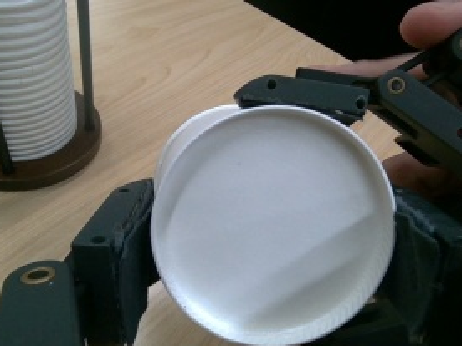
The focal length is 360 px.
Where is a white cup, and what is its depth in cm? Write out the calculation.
Position in the image: (273, 223)
Edge pixels: (151, 226), (394, 226)
Size in the image = 394 - 151 = 243 px
Actual size ≈ 5.8 cm
Depth = focal length · actual size / size in the image = 360 · 5.8 / 243 = 8.6 cm
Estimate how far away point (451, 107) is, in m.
0.11
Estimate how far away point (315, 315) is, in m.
0.09
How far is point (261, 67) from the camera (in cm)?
39.9
